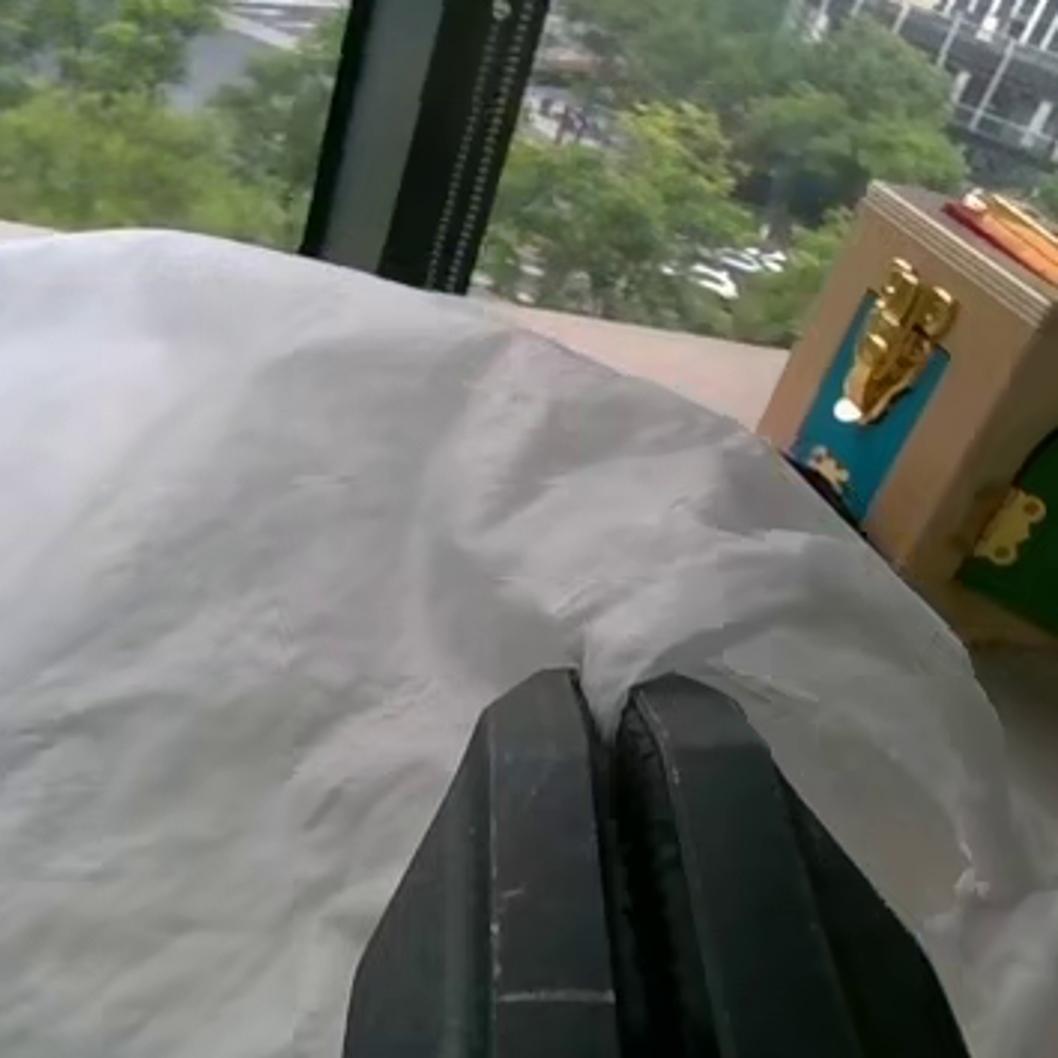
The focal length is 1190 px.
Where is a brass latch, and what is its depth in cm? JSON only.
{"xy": [913, 312], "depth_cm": 43.6}
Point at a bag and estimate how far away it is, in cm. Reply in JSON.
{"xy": [147, 551], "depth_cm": 14.3}
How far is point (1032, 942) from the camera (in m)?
0.125
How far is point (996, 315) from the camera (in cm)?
39.2
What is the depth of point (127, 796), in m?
0.124
